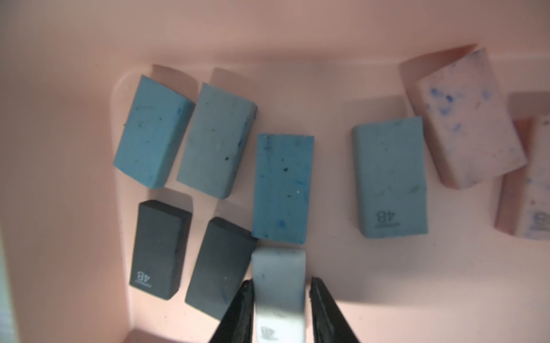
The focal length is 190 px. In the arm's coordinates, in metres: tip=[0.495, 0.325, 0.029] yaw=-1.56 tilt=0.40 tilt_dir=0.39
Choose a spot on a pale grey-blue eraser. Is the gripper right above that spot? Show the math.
Pale grey-blue eraser: at (279, 267)
Going straight down, the gripper lands at: (277, 286)
Offset right in the image ≈ 0.001 m
Offset up in the image ≈ 0.012 m
Image right, in the arm's axes = (cos(yaw), sin(yaw)) = (cos(-1.56), sin(-1.56)) = (0.011, -1.000)
Image up, in the arm's axes = (-sin(yaw), cos(yaw)) = (1.000, 0.011)
Move = offset right × image right + offset up × image up = 0.001 × (0.011, -1.000) + 0.012 × (1.000, 0.011) = (0.012, -0.001) m
Goal = tip + move = (0.495, 0.325) + (0.012, -0.001) = (0.507, 0.324) m
Distance to move = √(0.012² + (-0.001)²) = 0.012 m
Lined up (within 0.02 m)? 0.012 < 0.02, so yes
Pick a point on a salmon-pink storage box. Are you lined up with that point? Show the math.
Salmon-pink storage box: at (386, 282)
Going straight down, the gripper lands at: (277, 286)
Offset right in the image ≈ 0.053 m
Offset up in the image ≈ 0.002 m
Image right, in the arm's axes = (cos(yaw), sin(yaw)) = (cos(-1.56), sin(-1.56)) = (0.011, -1.000)
Image up, in the arm's axes = (-sin(yaw), cos(yaw)) = (1.000, 0.011)
Move = offset right × image right + offset up × image up = 0.053 × (0.011, -1.000) + 0.002 × (1.000, 0.011) = (0.003, -0.053) m
Goal = tip + move = (0.495, 0.325) + (0.003, -0.053) = (0.498, 0.272) m
Distance to move = √(0.003² + (-0.053)²) = 0.053 m
Lined up (within 0.02 m)? 0.053 ≥ 0.02, so no
